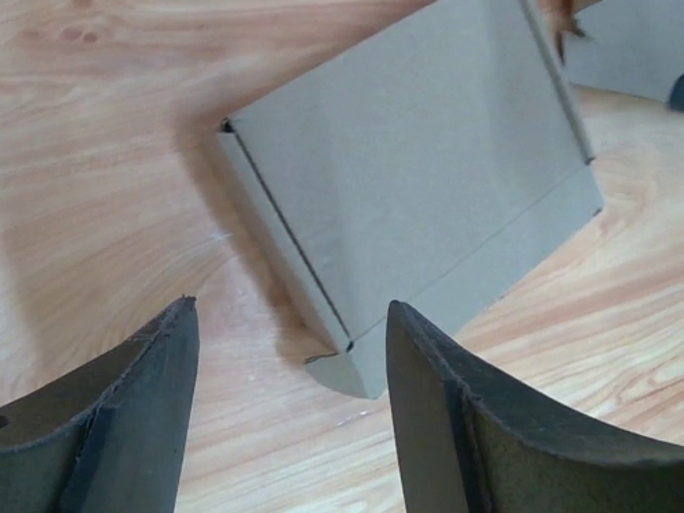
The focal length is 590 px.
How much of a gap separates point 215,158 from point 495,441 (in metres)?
0.148

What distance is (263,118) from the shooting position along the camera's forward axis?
176 millimetres

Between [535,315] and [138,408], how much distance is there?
216 millimetres

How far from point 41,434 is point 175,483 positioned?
62mm

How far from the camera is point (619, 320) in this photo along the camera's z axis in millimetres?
297

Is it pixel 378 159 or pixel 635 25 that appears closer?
pixel 378 159

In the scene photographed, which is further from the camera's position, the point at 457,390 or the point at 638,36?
the point at 638,36

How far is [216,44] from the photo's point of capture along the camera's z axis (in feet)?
0.635

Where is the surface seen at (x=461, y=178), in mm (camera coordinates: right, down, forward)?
(42, -27, 211)

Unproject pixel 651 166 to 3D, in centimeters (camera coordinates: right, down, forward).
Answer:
(15.1, -4.4, 30.0)

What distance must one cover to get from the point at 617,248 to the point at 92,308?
23.9cm

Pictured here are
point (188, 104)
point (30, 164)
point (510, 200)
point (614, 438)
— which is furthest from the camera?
point (510, 200)

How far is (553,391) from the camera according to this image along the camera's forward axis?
0.280 metres

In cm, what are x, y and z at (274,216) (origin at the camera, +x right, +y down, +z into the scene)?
(-2.1, -1.2, 17.8)

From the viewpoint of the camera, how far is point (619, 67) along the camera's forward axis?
280 millimetres

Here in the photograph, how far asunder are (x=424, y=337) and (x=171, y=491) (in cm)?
5.9

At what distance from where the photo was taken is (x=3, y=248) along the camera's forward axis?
0.551 ft

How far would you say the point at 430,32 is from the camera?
20.3 centimetres

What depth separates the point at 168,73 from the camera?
187 millimetres

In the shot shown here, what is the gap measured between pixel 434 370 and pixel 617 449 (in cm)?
3.7

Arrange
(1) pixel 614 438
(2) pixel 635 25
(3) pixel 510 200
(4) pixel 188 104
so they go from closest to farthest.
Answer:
(1) pixel 614 438 < (4) pixel 188 104 < (3) pixel 510 200 < (2) pixel 635 25

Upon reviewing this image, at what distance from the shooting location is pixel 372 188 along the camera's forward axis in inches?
7.67

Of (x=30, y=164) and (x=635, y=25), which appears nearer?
(x=30, y=164)
